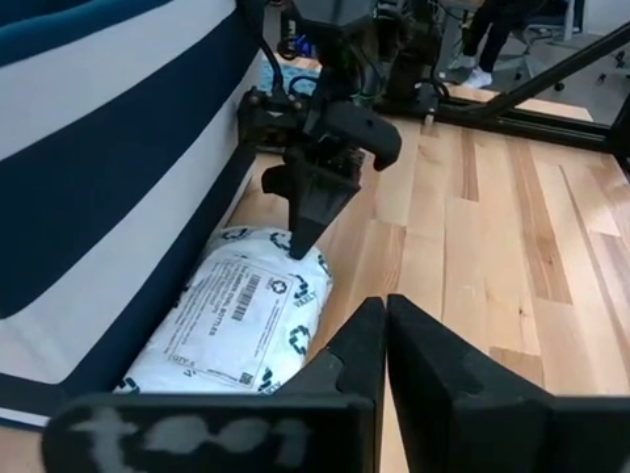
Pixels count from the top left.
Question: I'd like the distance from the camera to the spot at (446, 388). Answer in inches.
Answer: 2.3 inches

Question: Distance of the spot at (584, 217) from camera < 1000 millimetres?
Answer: yes

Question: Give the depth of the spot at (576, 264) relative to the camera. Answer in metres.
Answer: 0.456 metres

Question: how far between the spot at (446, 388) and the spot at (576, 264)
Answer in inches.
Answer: 19.0 inches

